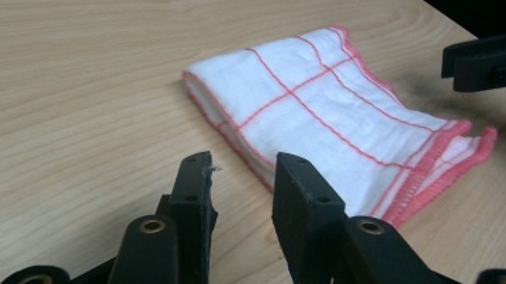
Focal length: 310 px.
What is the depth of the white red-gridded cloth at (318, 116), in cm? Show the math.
True size ~ 14.0 cm
Endpoints: (226, 54), (436, 196)
Size in the image = sqrt((436 - 226)**2 + (196 - 54)**2) = 254 px
Distance = focal length * true size / size in the image = 310 * 14.0 / 254 = 17.1 cm
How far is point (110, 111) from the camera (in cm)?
16.5
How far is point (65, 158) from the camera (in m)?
0.144
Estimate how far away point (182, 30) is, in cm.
22.5
